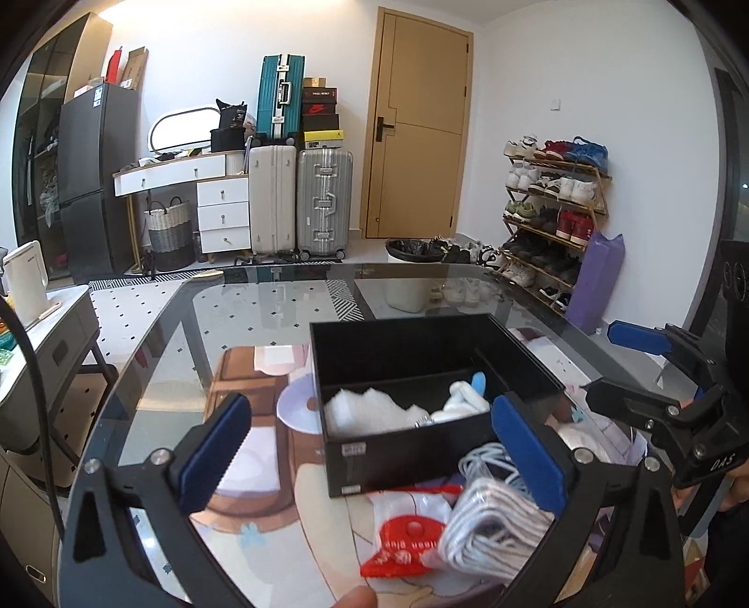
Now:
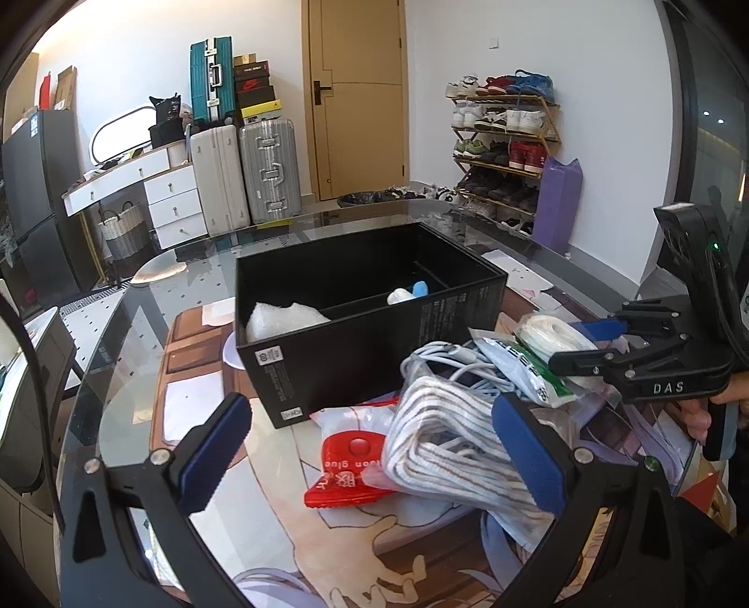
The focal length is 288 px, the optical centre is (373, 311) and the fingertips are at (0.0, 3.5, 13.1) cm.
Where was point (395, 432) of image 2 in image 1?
[456, 526]
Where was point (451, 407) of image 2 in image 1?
[504, 508]
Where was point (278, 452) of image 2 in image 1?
[331, 520]
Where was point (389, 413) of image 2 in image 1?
[443, 501]
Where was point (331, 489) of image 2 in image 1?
[387, 565]
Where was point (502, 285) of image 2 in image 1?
[558, 396]
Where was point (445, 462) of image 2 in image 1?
[492, 552]
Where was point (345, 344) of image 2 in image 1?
[417, 442]
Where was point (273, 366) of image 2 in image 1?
[353, 457]
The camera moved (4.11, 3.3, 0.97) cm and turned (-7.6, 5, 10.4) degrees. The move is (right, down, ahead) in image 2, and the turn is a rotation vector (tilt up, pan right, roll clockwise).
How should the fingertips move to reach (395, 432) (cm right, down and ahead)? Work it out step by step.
Same point in image 1: (456, 526)
Lens distortion: too large to triangulate
Estimated depth ≈ 12.1 cm
Right of the camera ≈ 1.0 cm
Down from the camera ≈ 5.5 cm
From the fingertips = (right, down, depth) − fingertips = (1.0, 5.5, 12.1) − (0.0, 3.5, 13.1) = (1.0, 2.0, -1.0) cm
Is that point where the fingertips would close? maybe
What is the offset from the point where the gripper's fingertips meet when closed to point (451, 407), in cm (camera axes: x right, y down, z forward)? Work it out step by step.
Same point in image 1: (504, 508)
Lens distortion: too large to triangulate
Estimated depth ≈ 12.4 cm
Right of the camera ≈ 3.6 cm
Down from the camera ≈ 4.4 cm
From the fingertips = (right, down, depth) − fingertips = (3.6, 4.4, 12.4) − (0.0, 3.5, 13.1) = (3.6, 0.9, -0.7) cm
Is that point where the fingertips would close? maybe
